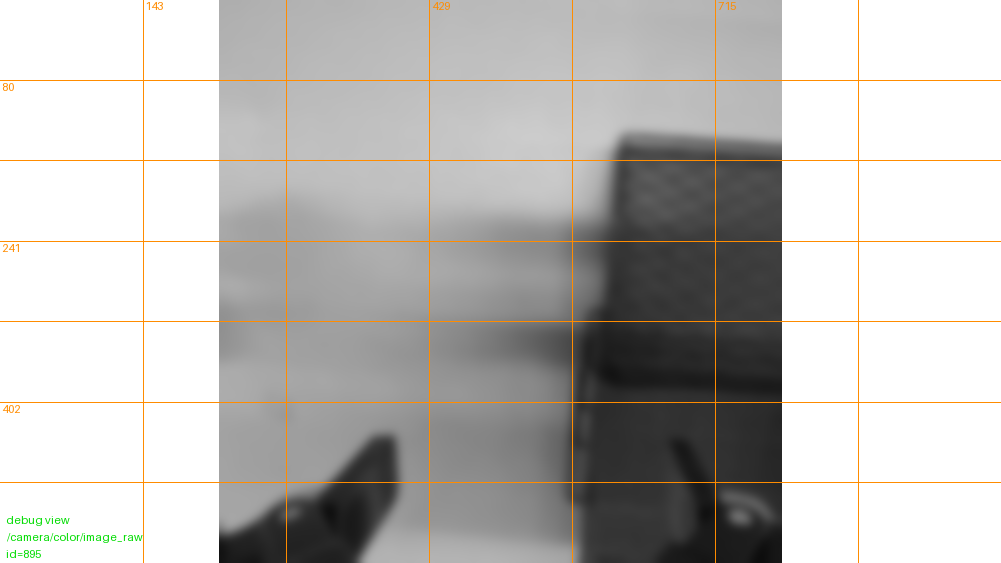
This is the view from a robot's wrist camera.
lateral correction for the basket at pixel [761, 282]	right
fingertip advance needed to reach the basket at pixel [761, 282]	215 millimeters
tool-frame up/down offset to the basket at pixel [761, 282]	up: 36 millimeters
